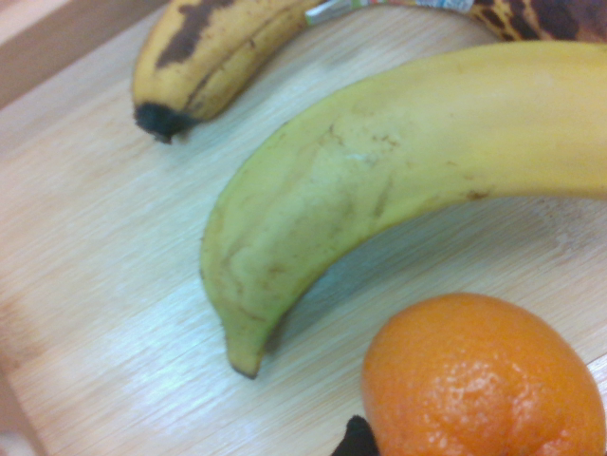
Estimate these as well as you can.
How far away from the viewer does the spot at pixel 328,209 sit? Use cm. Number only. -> 15.2
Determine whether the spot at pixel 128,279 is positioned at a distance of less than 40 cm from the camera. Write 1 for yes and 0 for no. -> 1
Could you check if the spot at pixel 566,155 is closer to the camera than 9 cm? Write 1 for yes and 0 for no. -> 0
